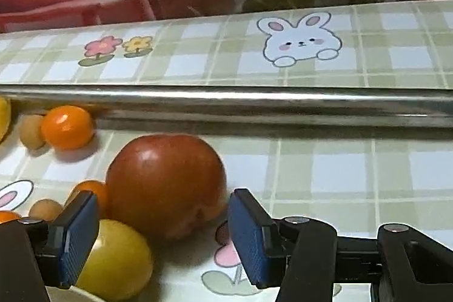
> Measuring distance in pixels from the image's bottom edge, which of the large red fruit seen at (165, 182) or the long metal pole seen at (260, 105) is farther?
The long metal pole
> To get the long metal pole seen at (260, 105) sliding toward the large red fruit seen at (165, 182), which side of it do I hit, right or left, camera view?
Right
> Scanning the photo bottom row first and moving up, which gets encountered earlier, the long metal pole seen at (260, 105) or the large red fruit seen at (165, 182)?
The large red fruit
